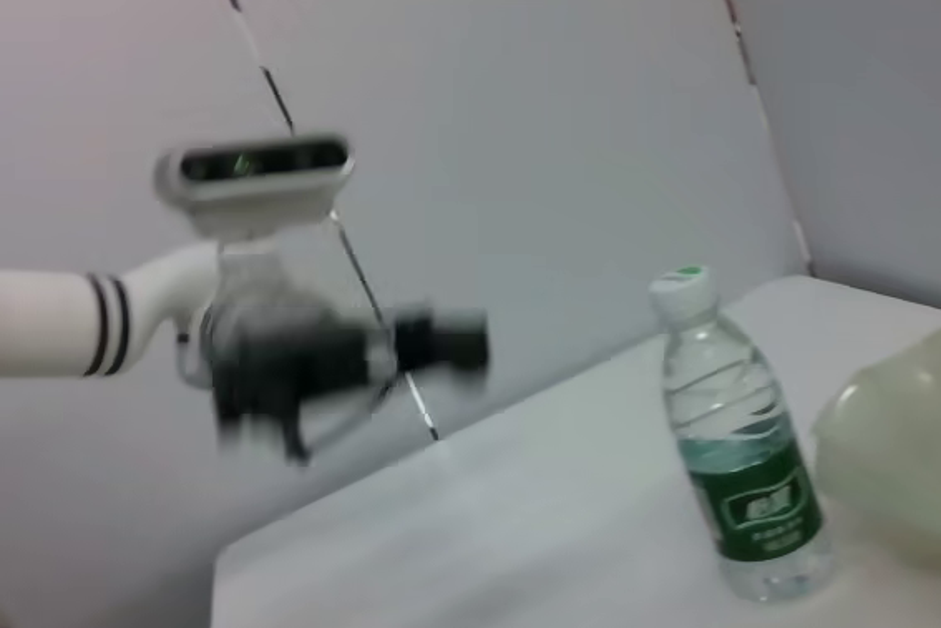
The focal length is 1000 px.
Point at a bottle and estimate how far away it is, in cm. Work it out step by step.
Location: (739, 452)
Opposite edges: (679, 269), (789, 598)
Size in pixels = √((789 - 679)² + (598 - 269)²) = 347 px
Actual size ≈ 18.2 cm
Distance from the camera = focal length · actual size / size in pixels = 1000 · 18.2 / 347 = 52.4 cm
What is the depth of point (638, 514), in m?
0.670
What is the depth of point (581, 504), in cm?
71.3
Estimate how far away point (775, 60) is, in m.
0.878
